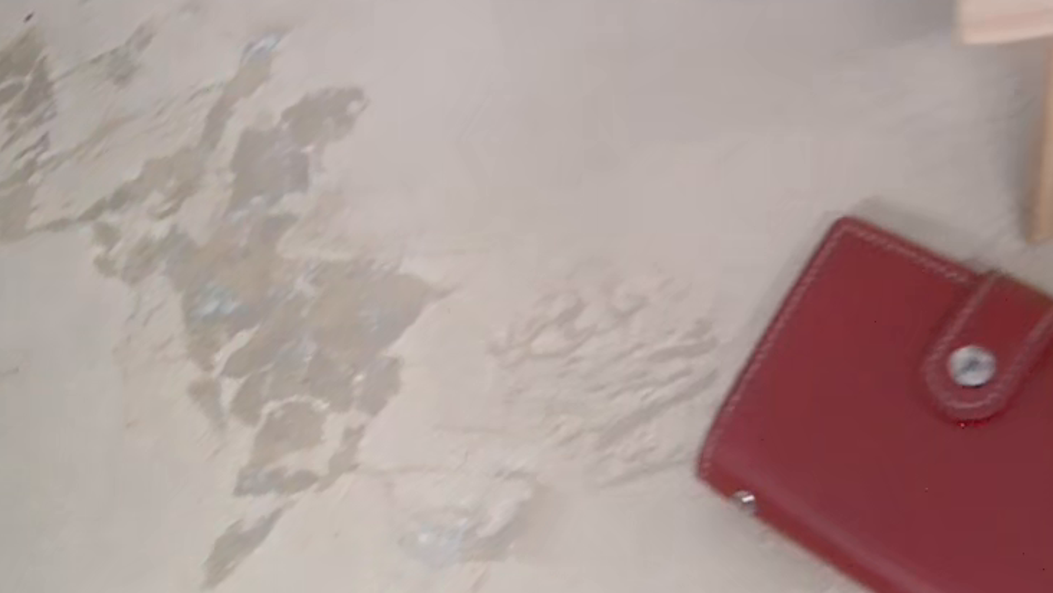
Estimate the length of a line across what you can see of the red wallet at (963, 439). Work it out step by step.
Real size ~ 8.0 cm
Opposite edges: (875, 591), (1047, 296)
Size in the image = sqrt((1047 - 875)**2 + (591 - 296)**2) = 341 px
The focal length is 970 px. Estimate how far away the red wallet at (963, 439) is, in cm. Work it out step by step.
Distance = focal length * real size / size in the image = 970 * 8.0 / 341 = 22.8 cm
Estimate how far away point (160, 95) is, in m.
0.407
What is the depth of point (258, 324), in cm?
35.1
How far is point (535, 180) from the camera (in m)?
0.327
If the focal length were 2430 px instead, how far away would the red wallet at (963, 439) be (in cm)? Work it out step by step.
Distance = focal length * real size / size in the image = 2430 * 8.0 / 341 = 57.0 cm
